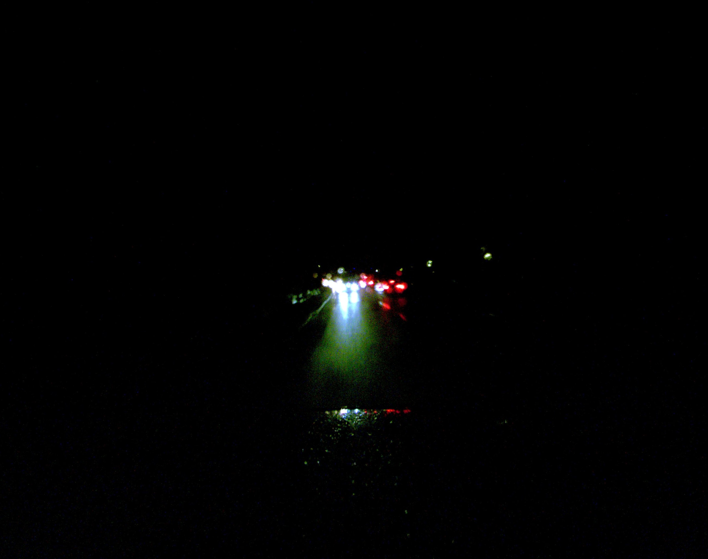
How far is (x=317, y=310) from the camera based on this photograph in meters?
12.7

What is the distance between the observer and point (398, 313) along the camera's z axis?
1098 cm

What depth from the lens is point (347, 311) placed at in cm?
1320

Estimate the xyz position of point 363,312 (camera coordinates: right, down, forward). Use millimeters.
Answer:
(411, 1543, 12591)

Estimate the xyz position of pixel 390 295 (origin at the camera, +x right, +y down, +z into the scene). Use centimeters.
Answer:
(288, 105, 2053)

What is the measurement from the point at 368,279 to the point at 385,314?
31.7 m

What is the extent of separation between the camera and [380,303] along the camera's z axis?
15668 millimetres

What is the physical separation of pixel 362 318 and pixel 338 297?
13.7 meters

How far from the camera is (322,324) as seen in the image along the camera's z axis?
31.8ft

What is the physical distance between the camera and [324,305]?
15.7 m

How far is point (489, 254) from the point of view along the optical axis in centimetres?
6290

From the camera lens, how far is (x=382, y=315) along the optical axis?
10.7 metres

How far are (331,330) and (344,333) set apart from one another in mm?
864

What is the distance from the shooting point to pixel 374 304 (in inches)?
608

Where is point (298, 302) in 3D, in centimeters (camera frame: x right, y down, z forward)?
(-358, 124, 1553)
